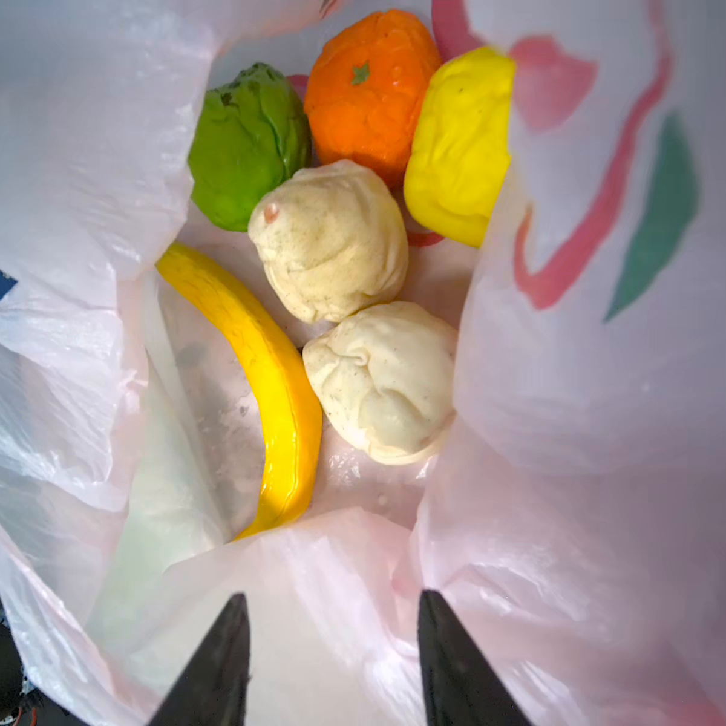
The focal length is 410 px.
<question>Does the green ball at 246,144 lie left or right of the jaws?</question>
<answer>left</answer>
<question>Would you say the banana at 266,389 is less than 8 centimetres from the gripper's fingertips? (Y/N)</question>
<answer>N</answer>
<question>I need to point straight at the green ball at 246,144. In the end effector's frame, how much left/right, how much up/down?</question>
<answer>left by 34 millimetres, then up by 92 millimetres</answer>
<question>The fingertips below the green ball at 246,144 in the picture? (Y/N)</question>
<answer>Y</answer>
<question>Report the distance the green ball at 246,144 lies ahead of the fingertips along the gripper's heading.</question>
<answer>149 millimetres</answer>
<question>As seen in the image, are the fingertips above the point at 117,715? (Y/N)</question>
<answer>Y</answer>
